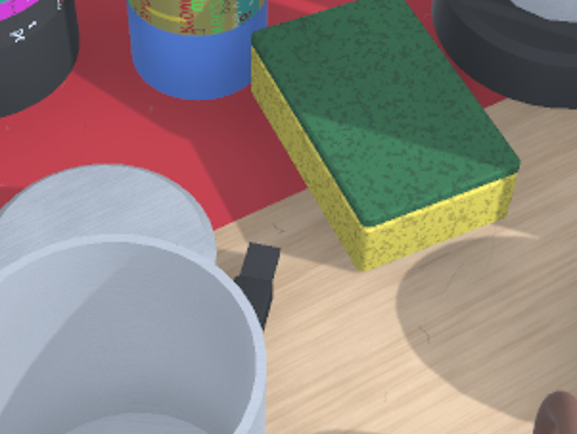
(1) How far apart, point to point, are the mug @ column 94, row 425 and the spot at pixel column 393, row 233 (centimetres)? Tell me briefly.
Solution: Best guess: 13.1 centimeters.
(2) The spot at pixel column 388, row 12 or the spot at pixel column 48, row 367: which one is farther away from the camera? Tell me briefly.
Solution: The spot at pixel column 388, row 12 is farther.
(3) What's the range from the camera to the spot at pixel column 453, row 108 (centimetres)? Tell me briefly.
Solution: Around 52.9 centimeters.
